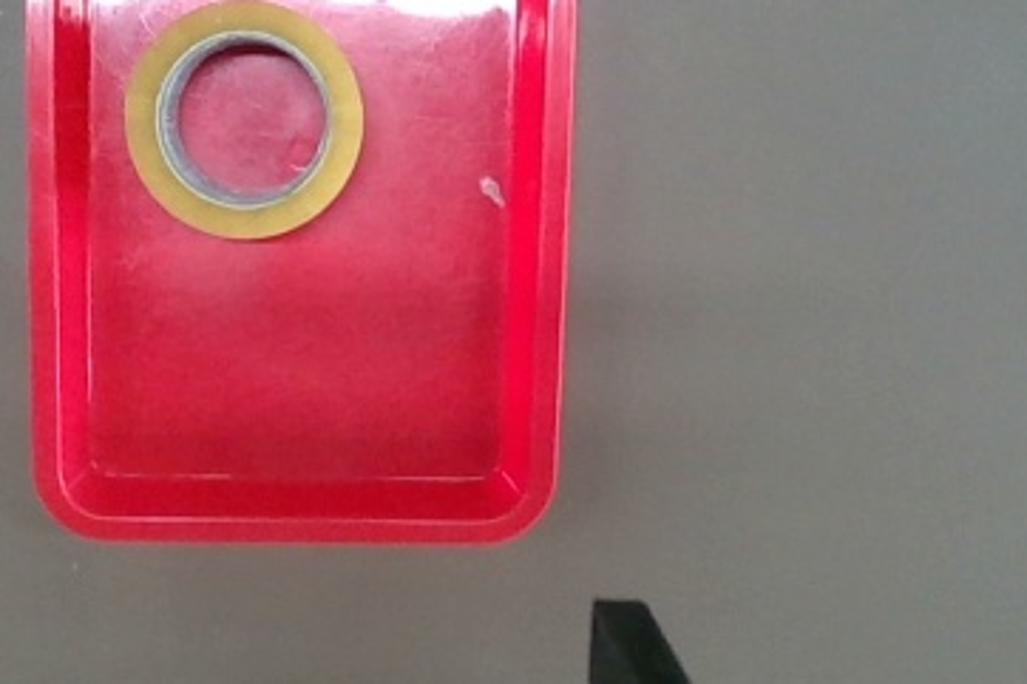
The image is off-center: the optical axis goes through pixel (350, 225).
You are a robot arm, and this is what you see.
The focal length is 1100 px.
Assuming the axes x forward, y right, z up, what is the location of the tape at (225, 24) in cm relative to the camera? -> (51.2, -5.8, 9.4)
